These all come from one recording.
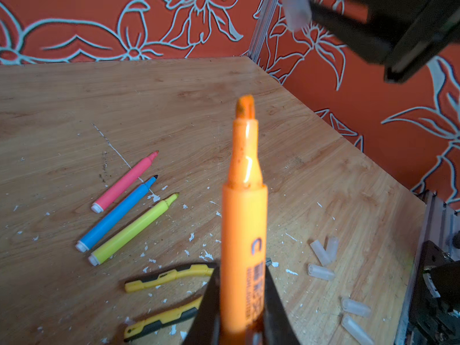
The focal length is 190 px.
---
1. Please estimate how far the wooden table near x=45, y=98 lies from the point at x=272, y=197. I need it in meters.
approximately 0.428 m
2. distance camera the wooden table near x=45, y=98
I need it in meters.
approximately 0.342 m
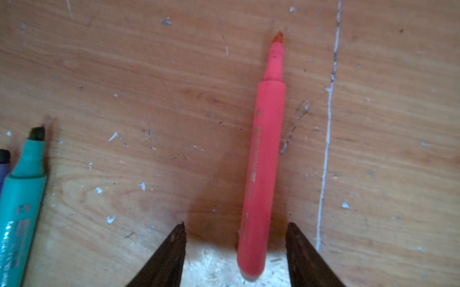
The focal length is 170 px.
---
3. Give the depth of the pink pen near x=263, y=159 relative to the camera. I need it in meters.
approximately 0.089 m
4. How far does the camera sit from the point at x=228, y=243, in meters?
approximately 0.104 m
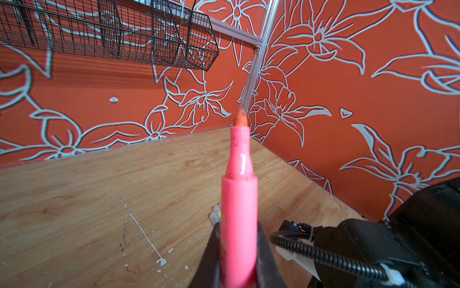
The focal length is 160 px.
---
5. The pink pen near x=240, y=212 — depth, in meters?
approximately 0.058 m
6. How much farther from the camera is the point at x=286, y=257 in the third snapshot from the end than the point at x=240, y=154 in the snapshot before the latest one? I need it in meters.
0.193 m
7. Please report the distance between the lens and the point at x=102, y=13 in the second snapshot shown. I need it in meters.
approximately 0.099 m
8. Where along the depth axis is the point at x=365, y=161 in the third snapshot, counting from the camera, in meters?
approximately 0.569 m
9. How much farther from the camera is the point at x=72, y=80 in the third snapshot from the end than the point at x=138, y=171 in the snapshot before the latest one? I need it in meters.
0.284 m
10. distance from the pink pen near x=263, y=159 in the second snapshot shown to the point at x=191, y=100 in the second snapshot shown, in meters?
approximately 0.053 m
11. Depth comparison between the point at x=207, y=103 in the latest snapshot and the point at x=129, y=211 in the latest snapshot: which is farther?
the point at x=207, y=103 in the latest snapshot
